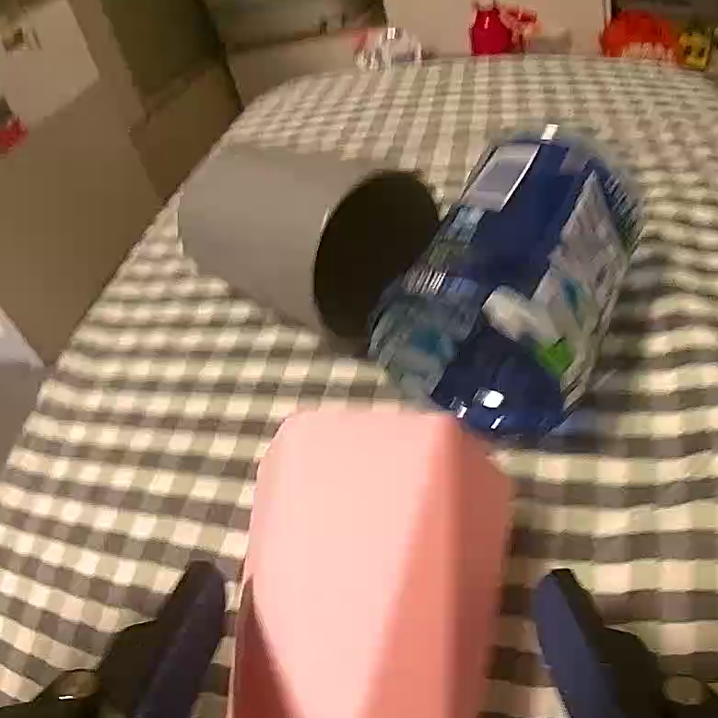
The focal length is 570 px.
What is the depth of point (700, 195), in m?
0.25
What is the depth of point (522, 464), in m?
0.18
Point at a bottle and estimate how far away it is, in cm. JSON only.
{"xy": [492, 328], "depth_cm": 14.1}
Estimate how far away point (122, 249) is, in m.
1.34
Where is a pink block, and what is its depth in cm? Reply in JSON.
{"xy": [380, 523], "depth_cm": 11.7}
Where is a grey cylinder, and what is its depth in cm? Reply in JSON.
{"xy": [308, 232], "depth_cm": 17.9}
